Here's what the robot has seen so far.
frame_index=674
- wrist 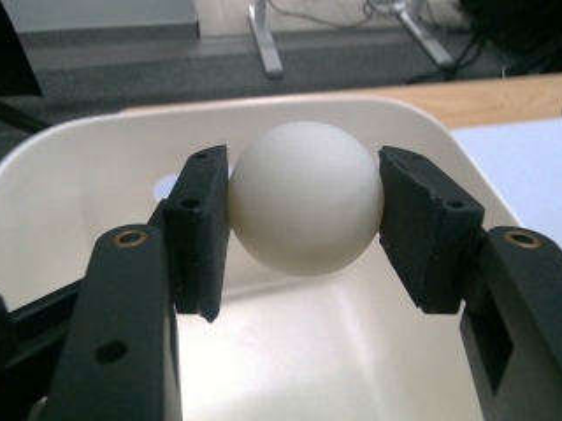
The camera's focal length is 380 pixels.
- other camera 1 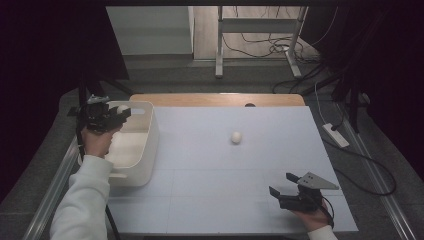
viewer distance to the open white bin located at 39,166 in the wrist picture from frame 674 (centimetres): 14.7
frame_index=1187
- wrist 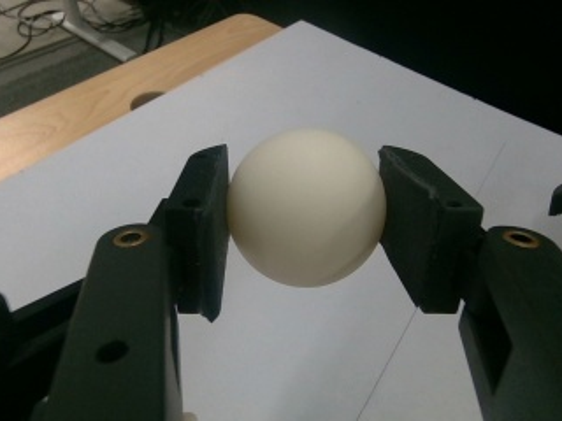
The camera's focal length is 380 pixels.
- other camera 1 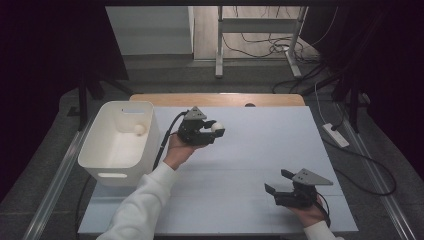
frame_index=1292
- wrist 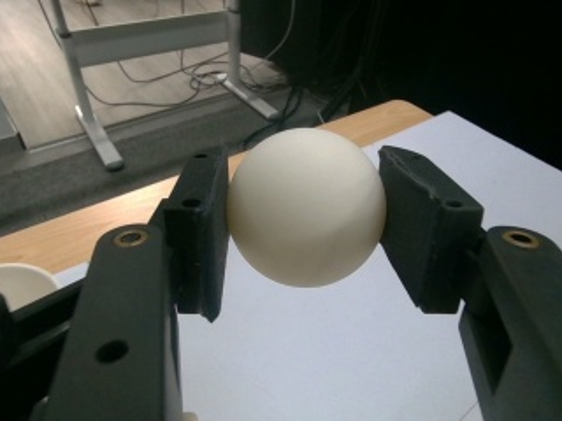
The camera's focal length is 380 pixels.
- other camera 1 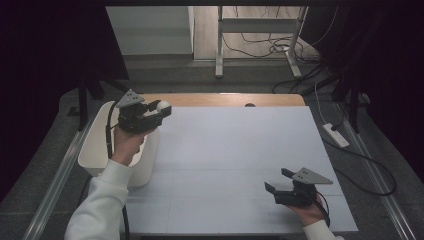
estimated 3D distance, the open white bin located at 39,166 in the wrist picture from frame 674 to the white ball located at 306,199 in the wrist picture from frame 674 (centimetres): 11.2
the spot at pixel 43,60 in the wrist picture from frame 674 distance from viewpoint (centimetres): 148.3
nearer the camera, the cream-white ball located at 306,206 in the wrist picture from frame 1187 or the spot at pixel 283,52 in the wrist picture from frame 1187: cream-white ball located at 306,206 in the wrist picture from frame 1187
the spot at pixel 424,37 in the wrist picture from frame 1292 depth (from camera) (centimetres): 143.9
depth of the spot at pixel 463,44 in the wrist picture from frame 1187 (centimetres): 88.7
